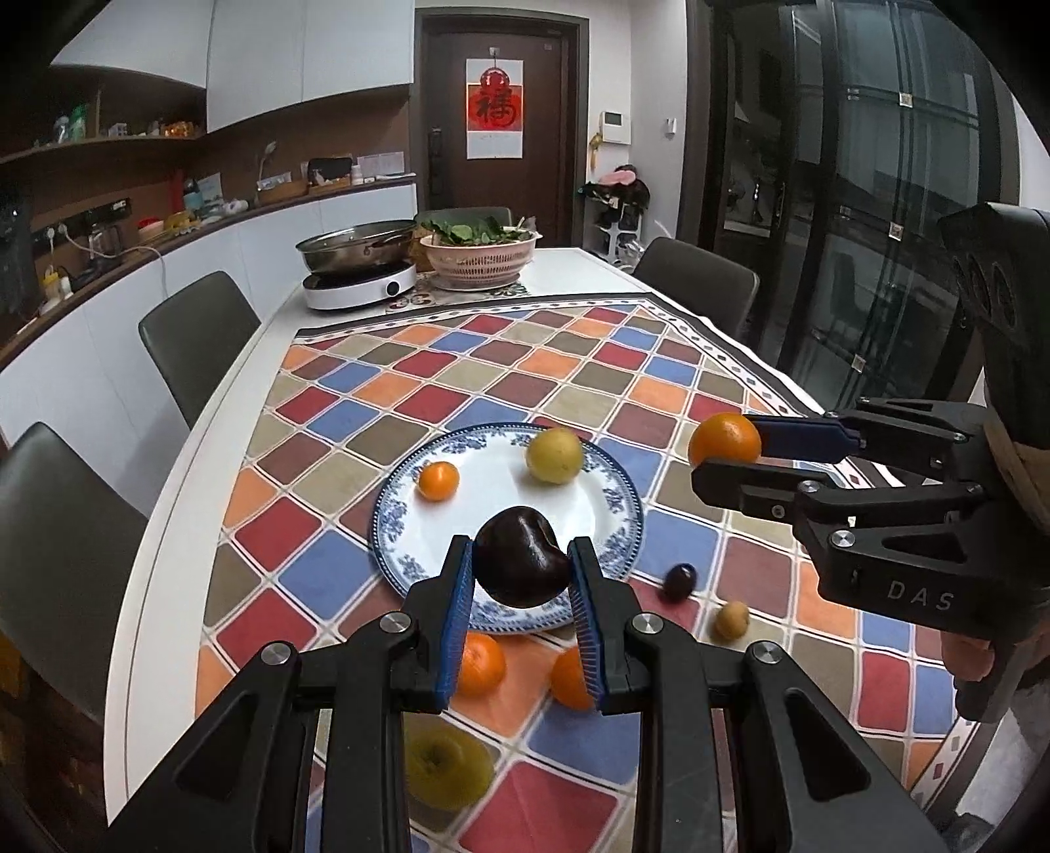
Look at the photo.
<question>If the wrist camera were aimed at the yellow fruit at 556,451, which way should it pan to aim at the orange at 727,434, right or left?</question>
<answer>right</answer>
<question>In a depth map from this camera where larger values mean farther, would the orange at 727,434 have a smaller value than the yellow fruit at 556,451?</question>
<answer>yes</answer>
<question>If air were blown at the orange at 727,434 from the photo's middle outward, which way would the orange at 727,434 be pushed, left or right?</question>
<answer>right</answer>
